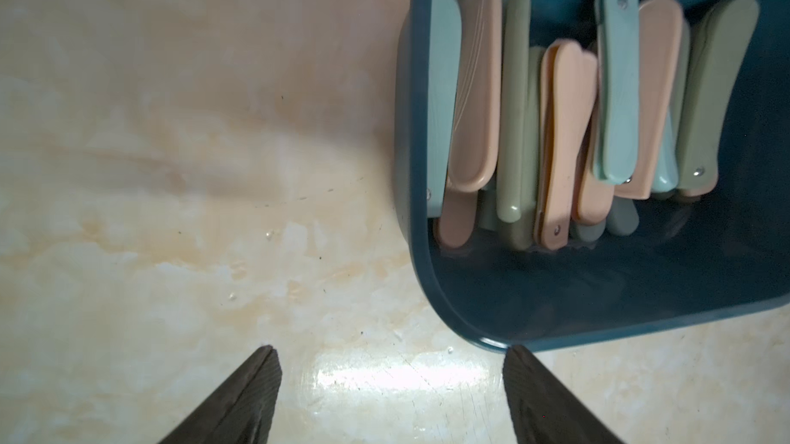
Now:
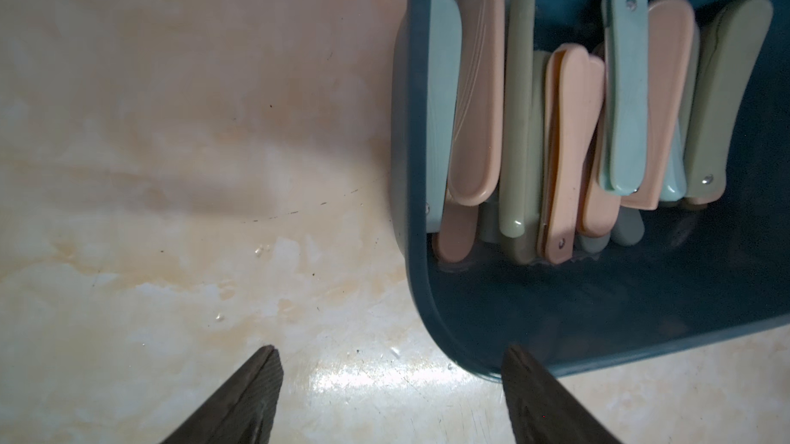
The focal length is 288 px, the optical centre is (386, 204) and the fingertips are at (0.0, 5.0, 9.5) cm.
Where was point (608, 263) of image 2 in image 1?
[604, 252]
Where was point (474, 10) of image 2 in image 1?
[473, 7]
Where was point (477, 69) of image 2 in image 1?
[476, 62]
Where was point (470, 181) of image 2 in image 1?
[469, 168]
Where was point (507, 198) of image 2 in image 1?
[504, 185]
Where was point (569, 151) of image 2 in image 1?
[564, 142]
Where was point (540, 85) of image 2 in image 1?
[535, 78]
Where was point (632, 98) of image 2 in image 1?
[623, 91]
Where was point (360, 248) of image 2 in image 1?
[365, 233]
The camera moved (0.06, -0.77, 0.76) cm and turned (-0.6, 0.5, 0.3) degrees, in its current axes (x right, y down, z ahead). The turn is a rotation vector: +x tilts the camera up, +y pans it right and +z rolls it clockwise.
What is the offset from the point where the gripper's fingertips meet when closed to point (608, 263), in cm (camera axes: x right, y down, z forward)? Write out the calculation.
In image 1: (604, 252)
Lens distortion: small, but non-square pixels can throw off triangulation
Depth ≈ 16.7 cm
Right of the camera ≈ 12.9 cm
Down from the camera ≈ 3.2 cm
Offset = (right, down, depth) − fingertips = (12.9, 3.2, 16.7) − (0.0, 5.0, 9.5) = (12.9, -1.8, 7.2) cm
Would closing now pinch that exact spot? no
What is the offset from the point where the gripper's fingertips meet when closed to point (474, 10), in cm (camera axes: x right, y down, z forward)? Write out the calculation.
In image 1: (473, 7)
Lens distortion: small
Corrected for the turn = (473, 7) rotated by (0.6, -0.5, -0.3) degrees = (470, 3)
Parallax in y = 3 − 10 = -7 px, too small to triangulate
Depth ≈ 11.9 cm
Right of the camera ≈ 3.7 cm
Down from the camera ≈ -7.5 cm
Offset = (right, down, depth) − fingertips = (3.7, -7.5, 11.9) − (0.0, 5.0, 9.5) = (3.7, -12.5, 2.4) cm
Would closing now pinch that exact spot? no
